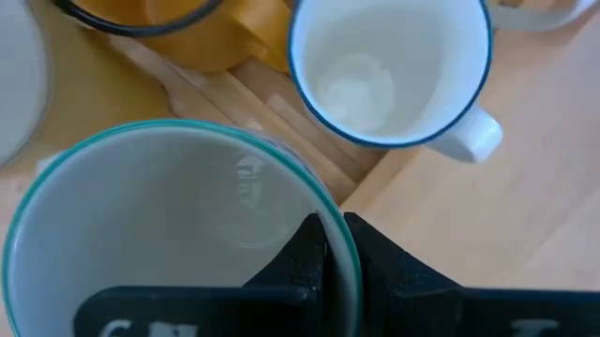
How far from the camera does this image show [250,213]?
16.4cm

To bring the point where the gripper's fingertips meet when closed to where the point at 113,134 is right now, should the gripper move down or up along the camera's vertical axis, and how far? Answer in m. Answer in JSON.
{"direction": "up", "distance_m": 0.029}

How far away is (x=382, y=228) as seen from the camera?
0.795 ft

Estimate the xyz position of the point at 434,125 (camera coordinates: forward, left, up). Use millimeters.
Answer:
(130, -57, 20)

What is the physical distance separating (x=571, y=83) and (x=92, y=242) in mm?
327

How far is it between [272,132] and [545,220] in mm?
228

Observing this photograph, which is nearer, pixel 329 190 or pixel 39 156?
pixel 39 156

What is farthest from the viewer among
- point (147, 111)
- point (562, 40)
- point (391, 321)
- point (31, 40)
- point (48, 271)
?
point (562, 40)

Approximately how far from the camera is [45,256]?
0.305ft

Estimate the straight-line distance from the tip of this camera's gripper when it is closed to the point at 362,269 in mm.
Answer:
35

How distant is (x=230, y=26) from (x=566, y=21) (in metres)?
0.256

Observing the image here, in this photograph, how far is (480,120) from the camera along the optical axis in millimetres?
136

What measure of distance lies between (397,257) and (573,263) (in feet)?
0.861

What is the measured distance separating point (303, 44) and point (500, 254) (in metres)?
0.227

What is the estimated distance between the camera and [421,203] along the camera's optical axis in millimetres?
241

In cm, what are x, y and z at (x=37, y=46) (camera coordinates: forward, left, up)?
(12.1, 10.7, 5.1)

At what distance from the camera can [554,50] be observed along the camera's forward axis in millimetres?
234

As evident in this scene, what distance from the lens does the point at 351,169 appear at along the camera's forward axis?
236mm

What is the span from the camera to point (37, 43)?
0.397 feet

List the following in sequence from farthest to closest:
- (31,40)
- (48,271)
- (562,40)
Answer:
(562,40)
(31,40)
(48,271)

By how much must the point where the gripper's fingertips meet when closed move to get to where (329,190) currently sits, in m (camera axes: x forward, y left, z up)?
(0.128, -0.011, 0.005)

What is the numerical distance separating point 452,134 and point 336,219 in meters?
0.093

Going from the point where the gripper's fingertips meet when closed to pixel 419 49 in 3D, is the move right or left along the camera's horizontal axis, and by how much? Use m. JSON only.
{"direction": "right", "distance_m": 0.042}

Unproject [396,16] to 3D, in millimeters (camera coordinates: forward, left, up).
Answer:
(133, -41, 69)

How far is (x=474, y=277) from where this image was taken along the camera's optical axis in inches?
9.52

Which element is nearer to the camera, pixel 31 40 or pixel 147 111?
pixel 31 40

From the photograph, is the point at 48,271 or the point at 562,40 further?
the point at 562,40
